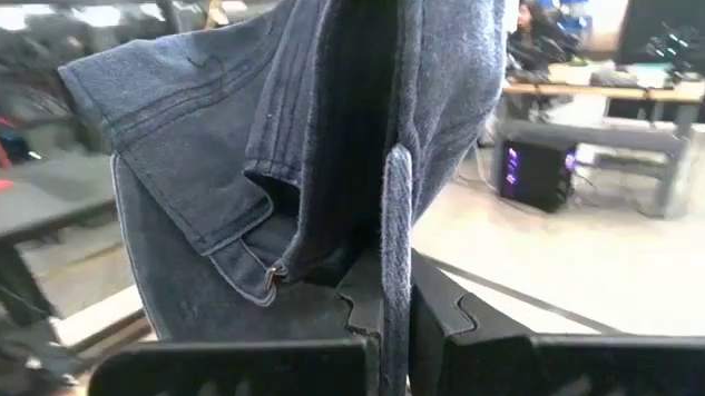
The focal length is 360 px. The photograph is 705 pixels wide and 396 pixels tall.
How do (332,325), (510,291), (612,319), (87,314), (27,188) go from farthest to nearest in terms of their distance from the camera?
(510,291) > (612,319) > (27,188) > (87,314) > (332,325)

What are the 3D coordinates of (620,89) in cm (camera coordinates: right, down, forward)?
(183.2, -74.1, 241.2)

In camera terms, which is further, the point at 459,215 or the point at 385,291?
the point at 459,215

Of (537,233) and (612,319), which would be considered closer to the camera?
(612,319)

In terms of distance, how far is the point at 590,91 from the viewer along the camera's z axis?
2.529 m

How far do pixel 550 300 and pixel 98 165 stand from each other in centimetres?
213.8

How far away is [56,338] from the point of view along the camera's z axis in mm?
677

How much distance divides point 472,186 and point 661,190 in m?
1.342

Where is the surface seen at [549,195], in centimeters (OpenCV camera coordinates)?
(149.1, -2.1, 269.0)

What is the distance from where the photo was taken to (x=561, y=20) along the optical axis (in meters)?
2.939

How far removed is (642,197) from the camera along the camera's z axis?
8.764ft

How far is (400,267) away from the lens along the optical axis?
78mm

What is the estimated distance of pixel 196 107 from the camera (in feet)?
0.536

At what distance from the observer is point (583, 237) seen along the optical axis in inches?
92.24

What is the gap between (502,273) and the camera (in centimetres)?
210.8

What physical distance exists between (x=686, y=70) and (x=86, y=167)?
11.564 feet

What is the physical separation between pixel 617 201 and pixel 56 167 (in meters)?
3.421
